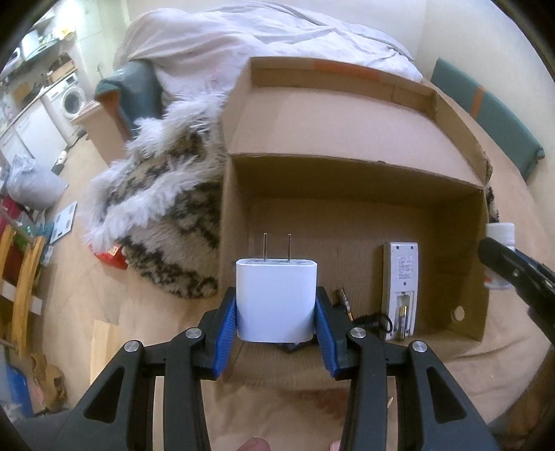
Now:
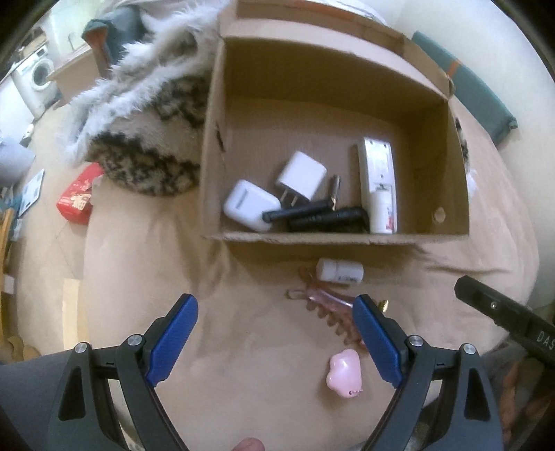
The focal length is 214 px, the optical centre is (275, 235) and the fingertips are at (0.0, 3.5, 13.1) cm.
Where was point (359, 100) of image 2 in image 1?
[387, 195]
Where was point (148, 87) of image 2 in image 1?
[162, 195]
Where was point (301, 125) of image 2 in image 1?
[324, 229]
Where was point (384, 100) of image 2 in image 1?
[415, 194]
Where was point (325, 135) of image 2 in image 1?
[350, 238]
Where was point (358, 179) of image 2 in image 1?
[380, 284]
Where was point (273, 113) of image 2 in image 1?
[295, 216]
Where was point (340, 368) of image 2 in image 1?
out of view
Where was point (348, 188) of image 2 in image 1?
[368, 294]
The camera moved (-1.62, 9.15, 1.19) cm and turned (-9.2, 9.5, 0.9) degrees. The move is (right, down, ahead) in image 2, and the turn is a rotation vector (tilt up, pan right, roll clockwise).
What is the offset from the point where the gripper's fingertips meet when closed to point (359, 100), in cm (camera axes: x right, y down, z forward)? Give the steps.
Match in image 1: (387, 195)
Lens distortion: too large to triangulate
Depth ~ 22.5 cm
Right of the camera ~ 11.0 cm
Down from the camera ~ -17.9 cm
From the fingertips = (right, down, depth) - fingertips = (11.0, -17.9, 22.5) - (0.0, 3.5, 13.1) = (11.0, -21.4, 9.4) cm
Between the fingers? no
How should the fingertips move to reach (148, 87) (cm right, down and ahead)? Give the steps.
Match in image 1: (162, 195)
Lens distortion: too large to triangulate
Depth ~ 16.2 cm
Right of the camera ~ -14.0 cm
Down from the camera ~ -16.3 cm
From the fingertips = (right, down, depth) - fingertips = (-14.0, -16.3, 16.2) - (0.0, 3.5, 13.1) = (-14.0, -19.8, 3.1) cm
Between the fingers? no
